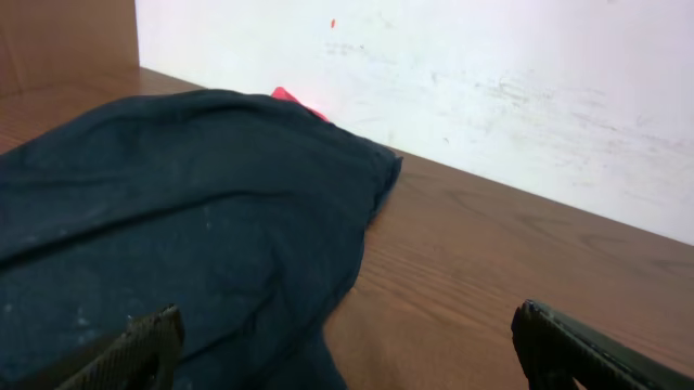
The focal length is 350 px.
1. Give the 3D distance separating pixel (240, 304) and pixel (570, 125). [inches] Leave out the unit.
21.2
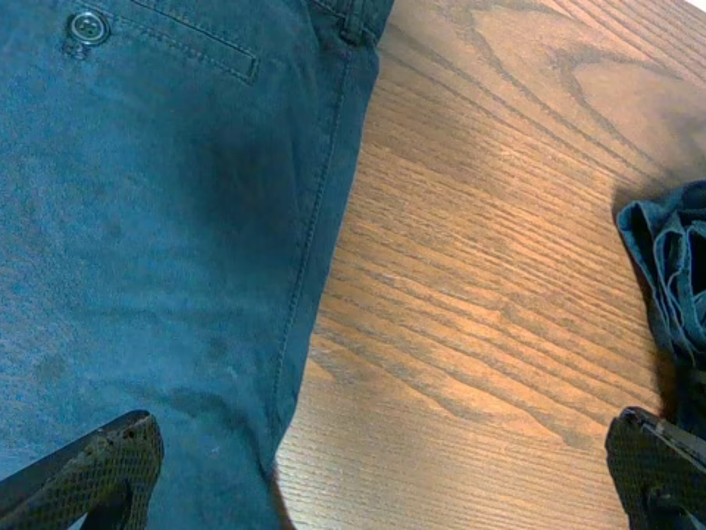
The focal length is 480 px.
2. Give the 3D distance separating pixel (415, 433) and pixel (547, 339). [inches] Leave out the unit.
4.2
